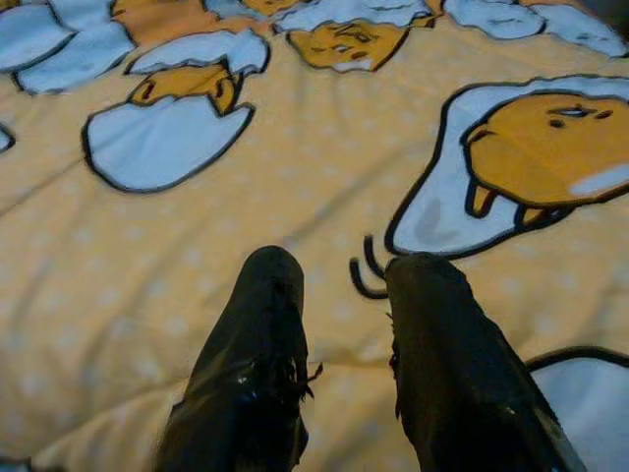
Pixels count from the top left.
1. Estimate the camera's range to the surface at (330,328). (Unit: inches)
8.4
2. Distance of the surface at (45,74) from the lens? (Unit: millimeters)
382
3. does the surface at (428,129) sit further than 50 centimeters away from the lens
No
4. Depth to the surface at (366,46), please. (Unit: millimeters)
405
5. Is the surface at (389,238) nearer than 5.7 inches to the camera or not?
No
